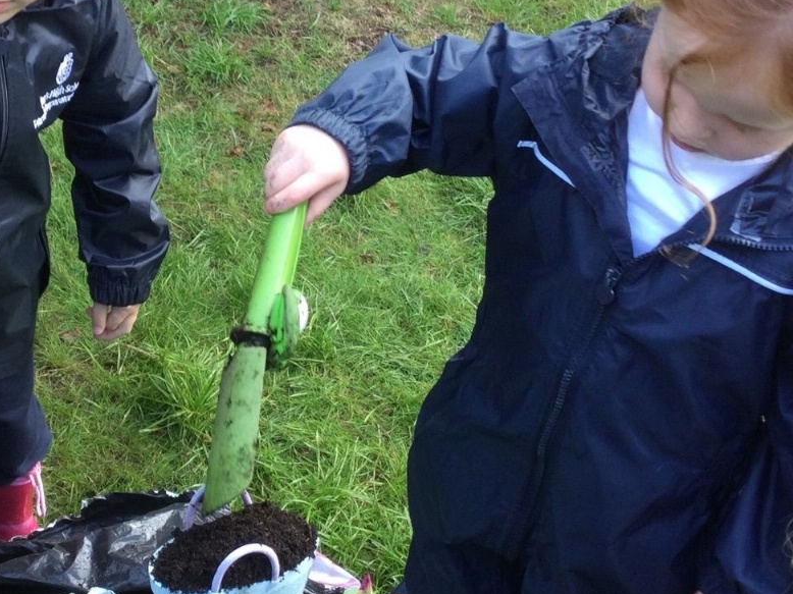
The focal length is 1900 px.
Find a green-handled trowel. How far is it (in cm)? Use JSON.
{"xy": [255, 359], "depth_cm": 106.0}
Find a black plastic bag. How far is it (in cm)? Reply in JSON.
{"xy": [66, 556], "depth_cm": 147.3}
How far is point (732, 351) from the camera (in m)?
1.140
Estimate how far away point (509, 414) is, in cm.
124.2
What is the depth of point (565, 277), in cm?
118.1
